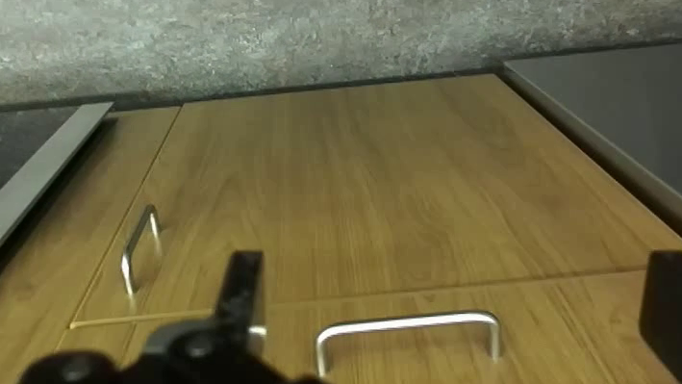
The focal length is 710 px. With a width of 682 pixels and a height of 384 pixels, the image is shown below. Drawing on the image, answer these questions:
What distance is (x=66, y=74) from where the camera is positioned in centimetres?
110.0

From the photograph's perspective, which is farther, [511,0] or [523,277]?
[511,0]

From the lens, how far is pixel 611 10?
110.1 centimetres

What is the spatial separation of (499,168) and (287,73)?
0.528m

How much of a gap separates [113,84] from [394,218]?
2.227 ft

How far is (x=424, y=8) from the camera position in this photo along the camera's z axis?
109.3 cm

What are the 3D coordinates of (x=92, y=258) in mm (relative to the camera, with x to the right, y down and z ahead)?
(-206, 55, 578)

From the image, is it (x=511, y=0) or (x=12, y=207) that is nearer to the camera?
(x=12, y=207)

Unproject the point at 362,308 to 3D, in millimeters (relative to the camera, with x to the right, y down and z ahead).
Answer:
(14, 79, 481)

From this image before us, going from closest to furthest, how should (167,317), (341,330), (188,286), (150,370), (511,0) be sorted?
(150,370)
(341,330)
(167,317)
(188,286)
(511,0)

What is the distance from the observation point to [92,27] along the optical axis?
1.076 meters

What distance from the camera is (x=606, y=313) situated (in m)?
0.458

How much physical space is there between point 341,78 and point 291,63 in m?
0.082

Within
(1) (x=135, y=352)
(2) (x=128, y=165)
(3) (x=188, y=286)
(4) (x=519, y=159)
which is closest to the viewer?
(1) (x=135, y=352)

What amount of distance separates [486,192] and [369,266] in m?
0.163

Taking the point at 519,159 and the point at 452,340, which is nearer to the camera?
the point at 452,340

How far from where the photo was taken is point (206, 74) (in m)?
1.117

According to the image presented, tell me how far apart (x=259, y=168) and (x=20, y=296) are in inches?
11.05

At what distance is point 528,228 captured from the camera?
1.868 ft

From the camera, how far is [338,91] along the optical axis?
3.250 ft

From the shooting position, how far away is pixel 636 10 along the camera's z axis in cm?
110.1

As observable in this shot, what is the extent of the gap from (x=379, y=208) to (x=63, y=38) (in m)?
0.698

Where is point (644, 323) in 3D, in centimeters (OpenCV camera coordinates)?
(6.7, 2.9, 15.9)
